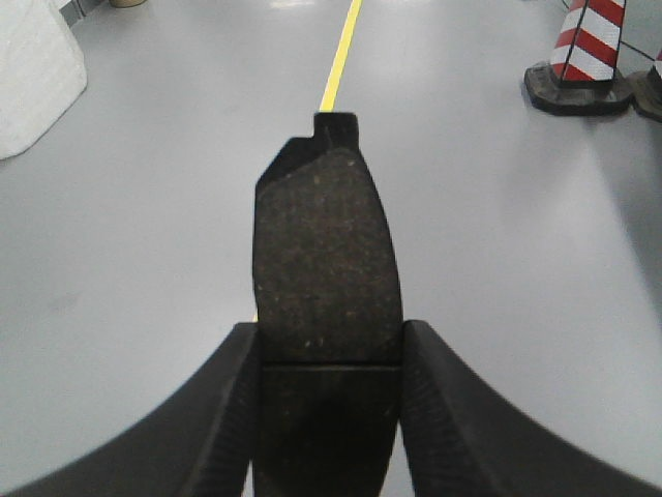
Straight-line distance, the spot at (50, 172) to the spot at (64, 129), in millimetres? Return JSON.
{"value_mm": 304}
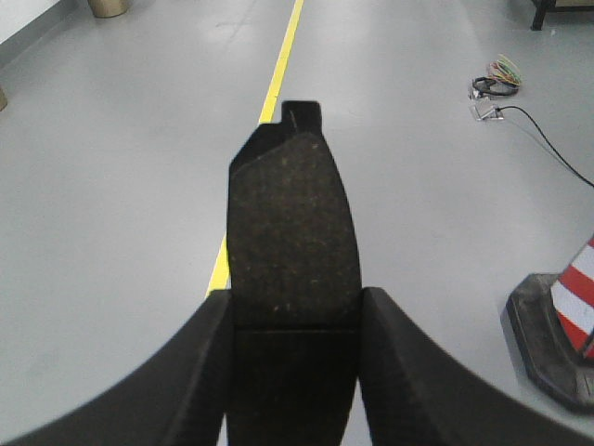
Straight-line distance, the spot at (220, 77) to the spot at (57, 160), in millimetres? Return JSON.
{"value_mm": 859}
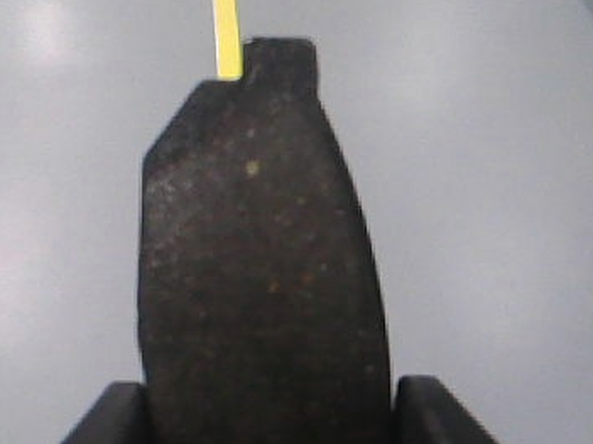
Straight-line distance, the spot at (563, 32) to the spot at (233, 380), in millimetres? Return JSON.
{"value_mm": 2171}
